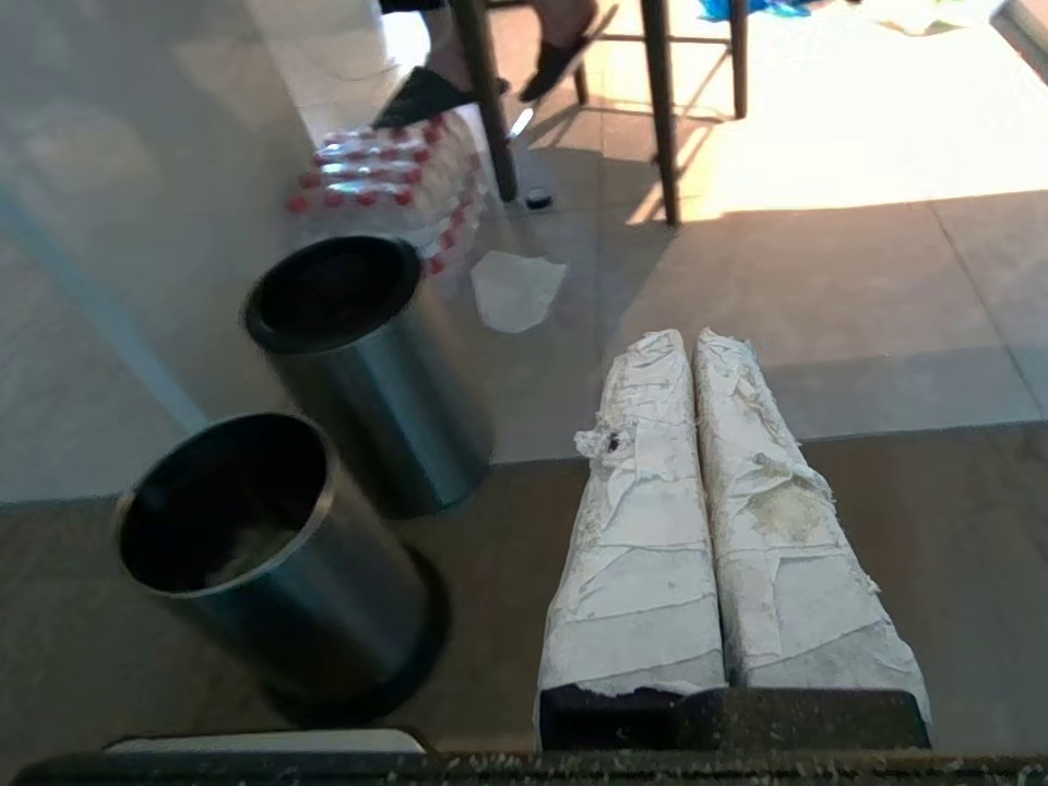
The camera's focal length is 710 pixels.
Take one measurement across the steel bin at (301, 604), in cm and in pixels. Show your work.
True span ≈ 35.9 cm
Opposite edges: (179, 444), (380, 708)
Apparent span = sqrt((380 - 179)^2 + (708 - 444)^2) = 332 px
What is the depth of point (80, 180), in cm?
77.6
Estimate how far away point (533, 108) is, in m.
1.716
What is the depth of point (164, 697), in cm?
83.2
